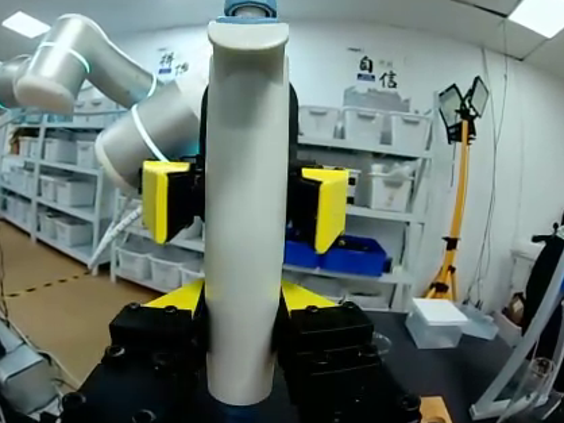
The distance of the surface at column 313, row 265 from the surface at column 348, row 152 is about 3.1 feet.
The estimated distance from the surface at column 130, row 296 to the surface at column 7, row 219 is 9.4 feet.
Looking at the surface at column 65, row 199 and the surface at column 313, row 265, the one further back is the surface at column 65, row 199.
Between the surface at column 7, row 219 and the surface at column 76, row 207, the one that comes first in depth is the surface at column 76, row 207.
